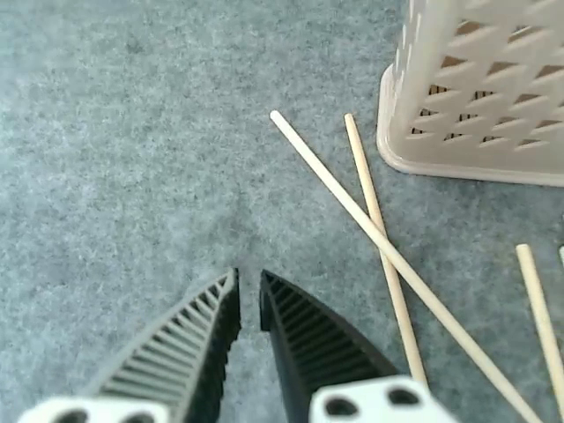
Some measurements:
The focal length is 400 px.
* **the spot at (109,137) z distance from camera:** 22.8 centimeters
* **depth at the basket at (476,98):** 15.0 centimeters
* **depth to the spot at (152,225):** 20.7 centimeters
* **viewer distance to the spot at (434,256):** 18.9 centimeters
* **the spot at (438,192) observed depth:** 19.9 centimeters
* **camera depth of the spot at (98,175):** 22.0 centimeters
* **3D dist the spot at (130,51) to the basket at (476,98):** 20.2 centimeters
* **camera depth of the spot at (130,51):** 24.8 centimeters
